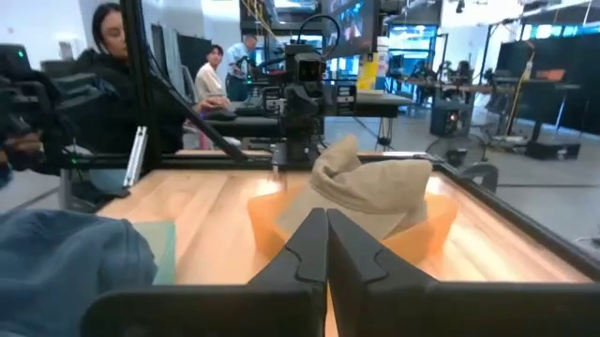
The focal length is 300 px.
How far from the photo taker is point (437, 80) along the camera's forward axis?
14.687ft

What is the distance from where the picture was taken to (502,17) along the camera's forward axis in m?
4.404

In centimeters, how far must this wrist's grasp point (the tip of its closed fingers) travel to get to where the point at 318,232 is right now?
2.5

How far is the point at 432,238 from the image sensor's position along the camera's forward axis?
40.7 cm

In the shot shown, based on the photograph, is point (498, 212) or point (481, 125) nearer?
point (498, 212)

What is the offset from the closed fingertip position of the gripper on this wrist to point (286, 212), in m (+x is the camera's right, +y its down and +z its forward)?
(-0.027, 0.035, 0.278)

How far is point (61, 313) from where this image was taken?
25.5 centimetres

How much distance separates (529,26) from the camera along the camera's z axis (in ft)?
14.136

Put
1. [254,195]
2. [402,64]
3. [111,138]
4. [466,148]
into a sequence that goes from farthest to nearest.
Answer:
[402,64] > [466,148] > [111,138] > [254,195]

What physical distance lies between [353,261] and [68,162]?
90.3 centimetres

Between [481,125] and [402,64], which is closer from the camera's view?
[481,125]

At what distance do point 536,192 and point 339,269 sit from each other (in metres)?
3.495

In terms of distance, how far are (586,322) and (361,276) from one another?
0.035 m

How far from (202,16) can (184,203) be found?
4.279m

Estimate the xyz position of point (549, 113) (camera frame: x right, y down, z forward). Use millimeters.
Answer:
(3434, -769, 4126)

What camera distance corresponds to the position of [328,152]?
0.442m

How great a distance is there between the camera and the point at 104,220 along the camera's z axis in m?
0.309

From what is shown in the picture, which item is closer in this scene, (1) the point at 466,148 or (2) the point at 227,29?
(1) the point at 466,148

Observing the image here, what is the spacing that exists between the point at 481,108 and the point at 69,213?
516.2 cm

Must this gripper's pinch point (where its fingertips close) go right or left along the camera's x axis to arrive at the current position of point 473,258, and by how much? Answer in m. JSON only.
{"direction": "right", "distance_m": 0.233}

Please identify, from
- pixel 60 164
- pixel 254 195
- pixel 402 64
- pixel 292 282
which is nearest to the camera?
pixel 292 282

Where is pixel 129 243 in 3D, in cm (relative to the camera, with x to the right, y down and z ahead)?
(-17.0, 7.4, 30.3)

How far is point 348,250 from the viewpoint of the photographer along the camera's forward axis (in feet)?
0.243

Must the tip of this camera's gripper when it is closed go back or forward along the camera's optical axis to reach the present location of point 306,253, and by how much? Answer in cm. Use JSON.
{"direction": "back", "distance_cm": 3.8}

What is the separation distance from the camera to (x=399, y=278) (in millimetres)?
60

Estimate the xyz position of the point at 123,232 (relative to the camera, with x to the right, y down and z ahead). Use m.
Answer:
(-0.174, 0.062, 0.300)

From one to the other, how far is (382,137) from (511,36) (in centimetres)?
449.6
